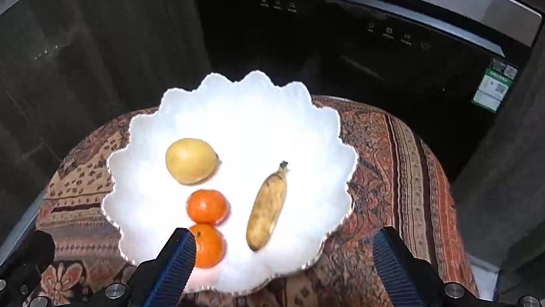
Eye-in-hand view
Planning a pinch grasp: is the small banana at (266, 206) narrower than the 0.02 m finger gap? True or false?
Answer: False.
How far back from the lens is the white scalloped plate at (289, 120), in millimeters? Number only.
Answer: 370
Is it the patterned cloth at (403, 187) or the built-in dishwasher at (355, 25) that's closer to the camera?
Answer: patterned cloth
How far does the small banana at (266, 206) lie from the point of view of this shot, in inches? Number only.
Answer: 12
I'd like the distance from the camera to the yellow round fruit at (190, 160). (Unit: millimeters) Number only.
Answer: 324
